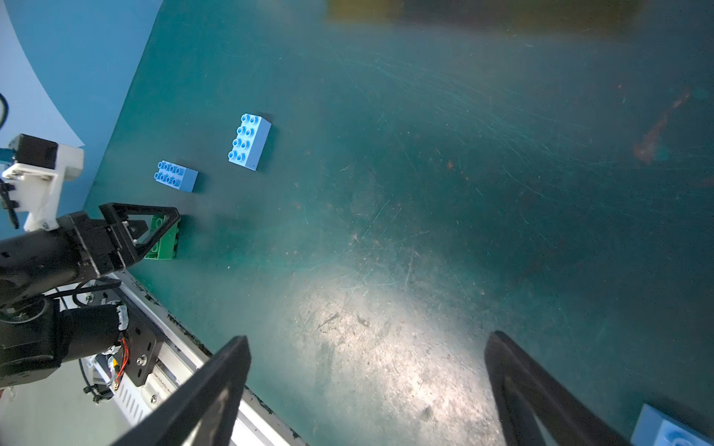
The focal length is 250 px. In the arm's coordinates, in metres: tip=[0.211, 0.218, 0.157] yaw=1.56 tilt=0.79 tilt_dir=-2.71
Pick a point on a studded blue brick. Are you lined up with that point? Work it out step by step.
Studded blue brick: pixel (254, 129)
Going straight down, the gripper lands at: (419, 303)
Offset right in the image ≈ -0.192 m
Offset up in the image ≈ 0.192 m
Image right, in the arm's axes = (cos(yaw), sin(yaw)) = (cos(1.56), sin(1.56)) = (0.011, 1.000)
Image up, in the arm's axes = (-sin(yaw), cos(yaw)) = (-1.000, 0.011)
Move = offset right × image right + offset up × image up = -0.192 × (0.011, 1.000) + 0.192 × (-1.000, 0.011) = (-0.194, -0.190) m
Goal = tip + move = (0.211, 0.218) + (-0.194, -0.190) = (0.017, 0.028) m
Distance to move = √((-0.194)² + (-0.190)²) = 0.272 m
Lined up (within 0.02 m)? 0.272 ≥ 0.02, so no
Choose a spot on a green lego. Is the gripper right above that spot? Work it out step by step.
Green lego: pixel (162, 251)
Going straight down, the gripper lands at: (419, 303)
Offset right in the image ≈ -0.347 m
Offset up in the image ≈ 0.052 m
Image right, in the arm's axes = (cos(yaw), sin(yaw)) = (cos(1.56), sin(1.56)) = (0.011, 1.000)
Image up, in the arm's axes = (-sin(yaw), cos(yaw)) = (-1.000, 0.011)
Move = offset right × image right + offset up × image up = -0.347 × (0.011, 1.000) + 0.052 × (-1.000, 0.011) = (-0.056, -0.346) m
Goal = tip + move = (0.211, 0.218) + (-0.056, -0.346) = (0.155, -0.128) m
Distance to move = √((-0.056)² + (-0.346)²) = 0.351 m
Lined up (within 0.02 m)? 0.351 ≥ 0.02, so no
